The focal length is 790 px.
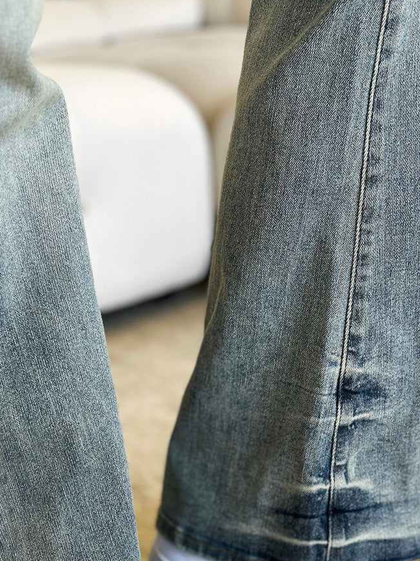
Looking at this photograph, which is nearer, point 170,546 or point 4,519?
point 4,519

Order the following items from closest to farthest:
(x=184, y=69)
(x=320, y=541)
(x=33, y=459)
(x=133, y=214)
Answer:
(x=33, y=459)
(x=320, y=541)
(x=133, y=214)
(x=184, y=69)

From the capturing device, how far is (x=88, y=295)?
0.41 m

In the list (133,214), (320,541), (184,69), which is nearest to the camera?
(320,541)

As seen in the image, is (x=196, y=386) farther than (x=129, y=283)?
No

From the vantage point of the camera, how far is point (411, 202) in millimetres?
472

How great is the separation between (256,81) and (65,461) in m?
0.26

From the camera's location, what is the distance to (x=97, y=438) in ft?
1.37

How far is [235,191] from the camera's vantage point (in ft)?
1.66

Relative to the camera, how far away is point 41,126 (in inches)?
15.3

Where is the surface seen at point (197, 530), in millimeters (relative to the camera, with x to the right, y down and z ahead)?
(-9, 179, 560)

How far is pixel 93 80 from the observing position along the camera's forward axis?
1.13m

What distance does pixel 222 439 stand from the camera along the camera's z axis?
532mm

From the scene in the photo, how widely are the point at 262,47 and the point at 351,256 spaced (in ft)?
0.46

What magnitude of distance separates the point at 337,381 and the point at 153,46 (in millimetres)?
1363

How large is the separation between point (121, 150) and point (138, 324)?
28 centimetres

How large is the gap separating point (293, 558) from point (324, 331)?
0.16 m

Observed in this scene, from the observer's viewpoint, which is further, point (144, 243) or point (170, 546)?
point (144, 243)

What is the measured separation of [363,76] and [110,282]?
0.71 meters

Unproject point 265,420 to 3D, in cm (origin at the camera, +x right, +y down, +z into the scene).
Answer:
(4, 9, 51)

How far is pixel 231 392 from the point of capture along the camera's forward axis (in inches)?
20.5

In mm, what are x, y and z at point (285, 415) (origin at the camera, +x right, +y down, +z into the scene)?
(48, 86, 502)

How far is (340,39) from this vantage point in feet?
1.50
